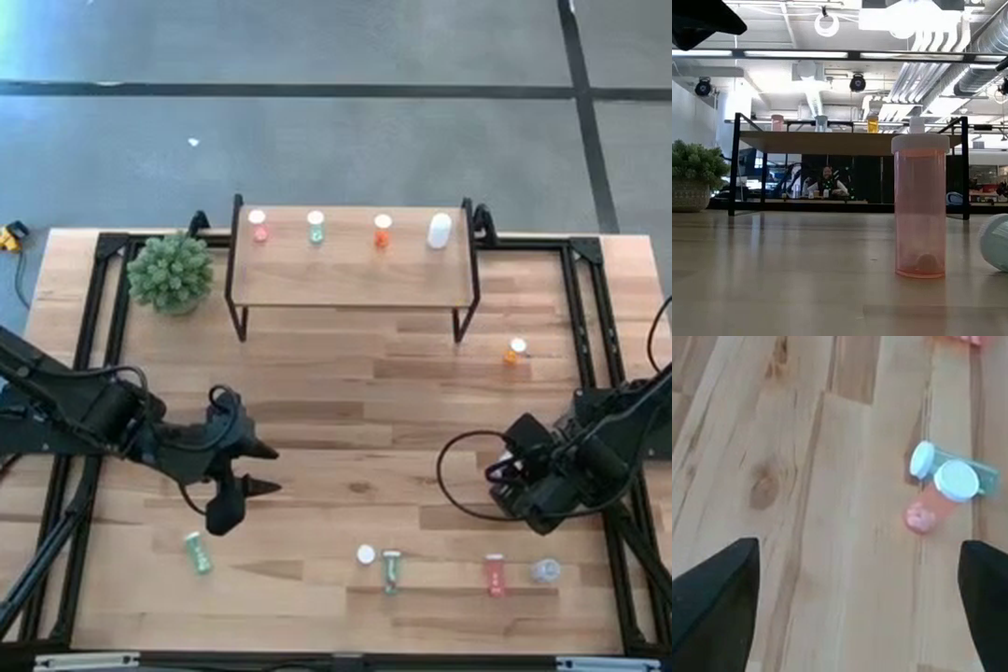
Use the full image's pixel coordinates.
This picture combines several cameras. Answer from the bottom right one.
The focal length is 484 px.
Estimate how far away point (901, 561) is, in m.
0.328
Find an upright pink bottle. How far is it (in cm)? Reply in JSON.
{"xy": [953, 482], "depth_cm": 29.6}
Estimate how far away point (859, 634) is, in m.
0.296
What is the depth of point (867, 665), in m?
0.288
